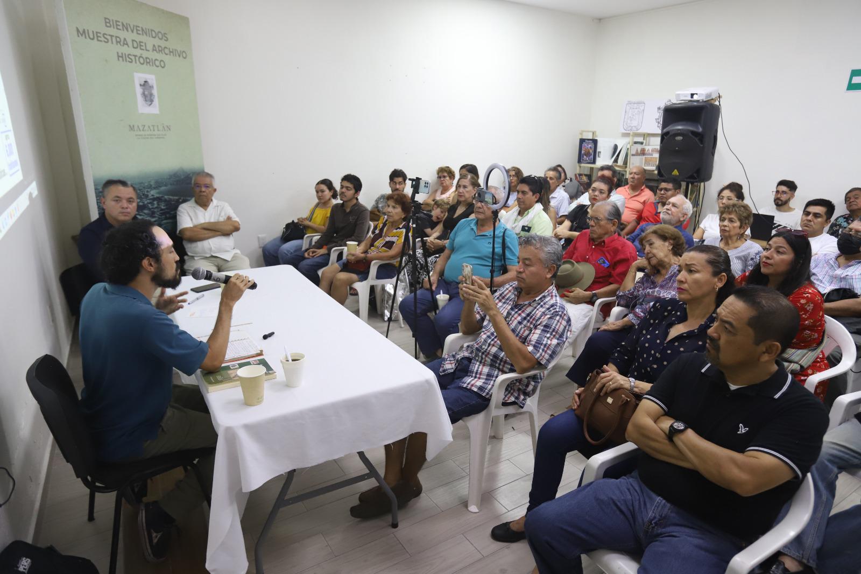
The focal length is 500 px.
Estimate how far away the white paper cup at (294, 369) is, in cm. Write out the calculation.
Opposite edges: (293, 352), (293, 387)
Actual size: about 11.2 cm
Apparent size = 387 - 352 = 35 px
Depth = focal length * actual size / apparent size = 500 * 11.2 / 35 = 160.0 cm
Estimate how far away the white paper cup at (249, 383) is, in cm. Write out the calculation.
Opposite edges: (251, 364), (251, 406)
Actual size: about 12.5 cm
Apparent size = 406 - 364 = 42 px
Depth = focal length * actual size / apparent size = 500 * 12.5 / 42 = 148.8 cm
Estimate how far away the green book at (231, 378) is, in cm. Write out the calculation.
Opposite edges: (203, 381), (271, 367)
Actual size: about 22.9 cm
Apparent size = sqrt((271 - 203)^2 + (381 - 367)^2) = 69 px
Depth = focal length * actual size / apparent size = 500 * 22.9 / 69 = 165.9 cm
